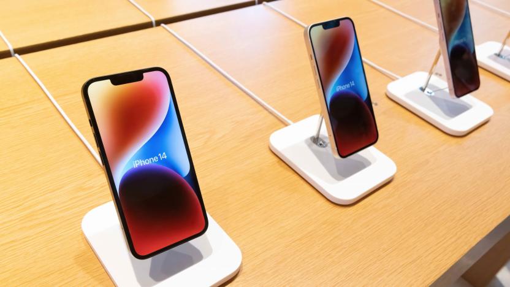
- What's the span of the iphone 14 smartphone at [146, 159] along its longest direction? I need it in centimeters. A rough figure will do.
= 14
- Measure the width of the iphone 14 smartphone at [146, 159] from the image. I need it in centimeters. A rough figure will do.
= 6
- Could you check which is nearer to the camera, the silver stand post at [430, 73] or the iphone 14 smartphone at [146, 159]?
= iphone 14 smartphone
